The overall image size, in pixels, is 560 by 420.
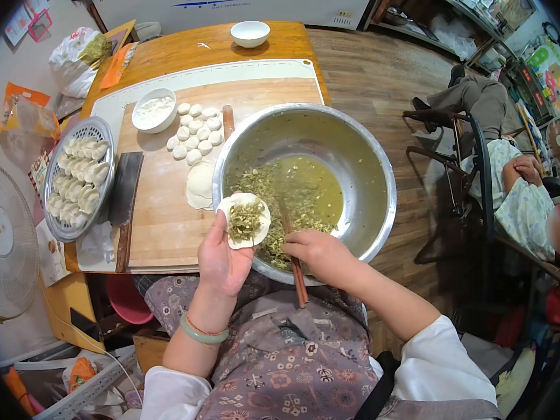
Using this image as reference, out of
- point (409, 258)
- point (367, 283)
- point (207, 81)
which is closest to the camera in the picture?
point (367, 283)

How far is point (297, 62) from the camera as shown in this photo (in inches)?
22.81

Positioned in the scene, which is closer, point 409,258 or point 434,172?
point 409,258

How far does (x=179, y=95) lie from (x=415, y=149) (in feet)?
4.616

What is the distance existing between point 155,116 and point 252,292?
0.504 metres

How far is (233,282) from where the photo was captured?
0.266 metres

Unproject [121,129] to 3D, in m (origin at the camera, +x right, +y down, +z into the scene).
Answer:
(-0.464, -0.230, 0.470)

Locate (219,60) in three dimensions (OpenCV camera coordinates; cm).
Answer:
(-19.8, -48.3, 55.7)

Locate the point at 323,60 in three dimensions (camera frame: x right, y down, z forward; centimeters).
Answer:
(30.7, -105.3, 123.6)

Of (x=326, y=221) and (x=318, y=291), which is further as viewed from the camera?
(x=326, y=221)

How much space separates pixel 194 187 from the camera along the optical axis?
46.3 cm

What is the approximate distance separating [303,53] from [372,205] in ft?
1.855

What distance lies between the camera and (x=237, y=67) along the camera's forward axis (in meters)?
0.557

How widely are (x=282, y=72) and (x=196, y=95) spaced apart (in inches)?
10.65

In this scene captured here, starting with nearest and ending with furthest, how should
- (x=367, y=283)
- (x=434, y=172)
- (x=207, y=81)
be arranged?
1. (x=367, y=283)
2. (x=207, y=81)
3. (x=434, y=172)

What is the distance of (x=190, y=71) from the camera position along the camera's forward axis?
1.758ft

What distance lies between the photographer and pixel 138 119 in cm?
43.6

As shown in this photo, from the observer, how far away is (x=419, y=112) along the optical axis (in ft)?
3.592

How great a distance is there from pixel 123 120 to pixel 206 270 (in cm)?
55.1

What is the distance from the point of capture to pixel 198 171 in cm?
46.9

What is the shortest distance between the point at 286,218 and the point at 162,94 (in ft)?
1.481

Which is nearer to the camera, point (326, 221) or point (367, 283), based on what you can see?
point (367, 283)

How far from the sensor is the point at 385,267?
100.6 cm
